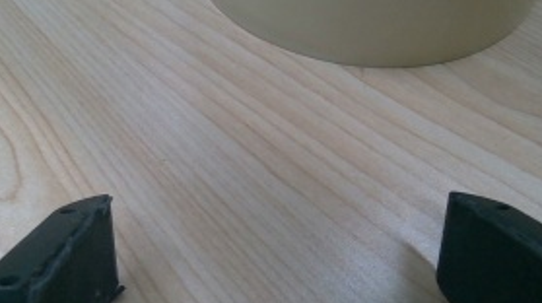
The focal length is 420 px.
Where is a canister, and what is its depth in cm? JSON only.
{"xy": [373, 2], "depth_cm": 11.4}
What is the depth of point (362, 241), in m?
0.106
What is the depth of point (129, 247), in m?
0.106
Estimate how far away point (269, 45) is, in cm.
14.0
